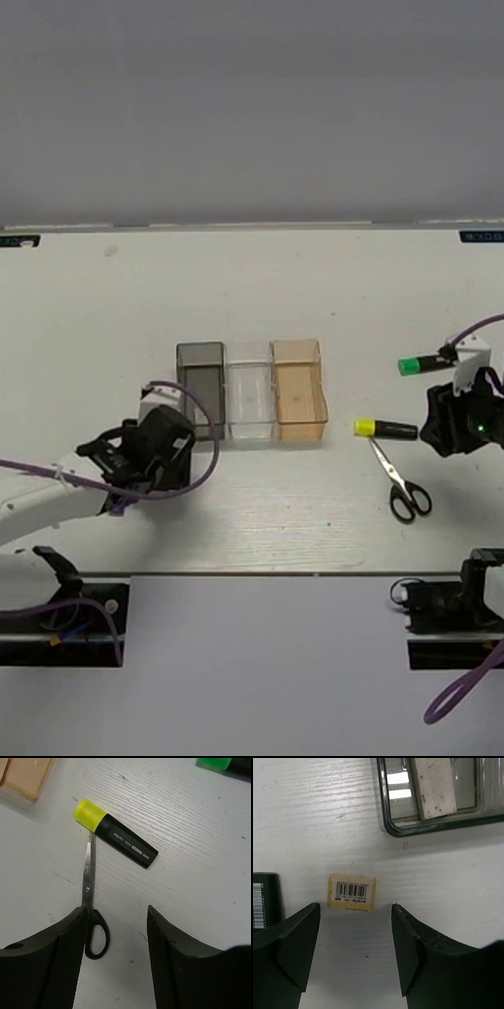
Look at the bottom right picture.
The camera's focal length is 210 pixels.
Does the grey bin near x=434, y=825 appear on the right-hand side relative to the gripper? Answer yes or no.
Yes
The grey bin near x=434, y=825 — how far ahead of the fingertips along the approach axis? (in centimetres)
3.8 centimetres
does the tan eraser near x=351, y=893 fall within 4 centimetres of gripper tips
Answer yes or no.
Yes
